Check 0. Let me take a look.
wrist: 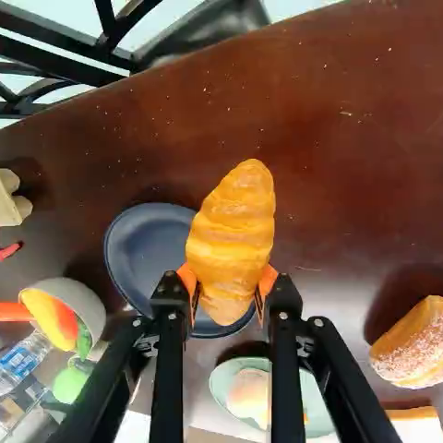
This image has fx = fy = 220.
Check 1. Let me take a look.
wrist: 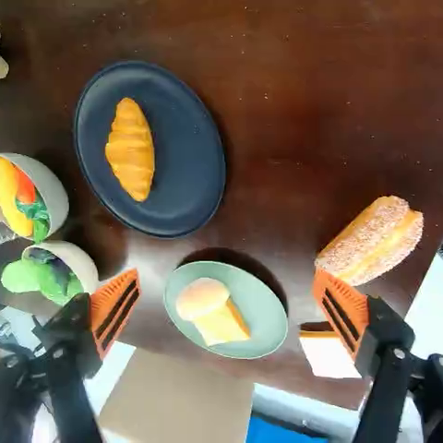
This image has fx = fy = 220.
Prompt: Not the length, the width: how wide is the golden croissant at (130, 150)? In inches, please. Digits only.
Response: 2.6

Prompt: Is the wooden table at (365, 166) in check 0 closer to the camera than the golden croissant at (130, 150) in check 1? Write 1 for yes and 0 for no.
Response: 1

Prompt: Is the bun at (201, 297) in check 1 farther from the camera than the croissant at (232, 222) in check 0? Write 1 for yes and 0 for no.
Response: 1

